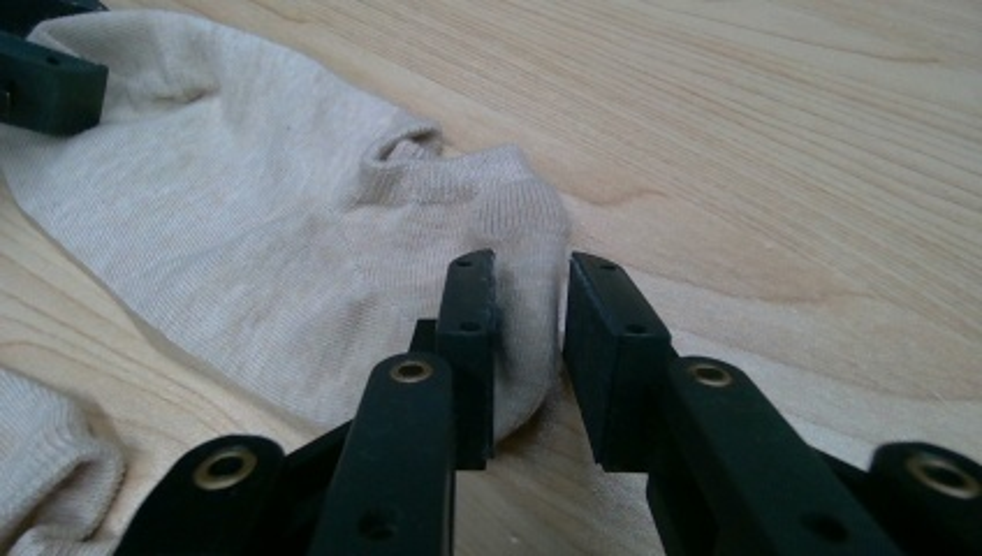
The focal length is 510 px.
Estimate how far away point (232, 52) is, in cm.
14.7
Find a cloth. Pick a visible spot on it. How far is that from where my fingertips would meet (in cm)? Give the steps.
Where the fingertips would meet: pixel (530, 307), depth ≈ 11.2 cm
Cloth: pixel (258, 202), depth ≈ 11.9 cm
Ahead = object depth - fingertip depth = 11.9 - 11.2 = 0.7 cm
Right of the fingertips ≈ -6.4 cm
Down from the fingertips ≈ -2.4 cm
Straight-line distance = sqrt(ahead^2 + right^2 + down^2) = sqrt(0.7^2 + (-6.4)^2 + (-2.4)^2) = 6.9 cm
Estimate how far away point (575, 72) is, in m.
0.157
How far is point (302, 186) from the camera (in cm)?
11.8
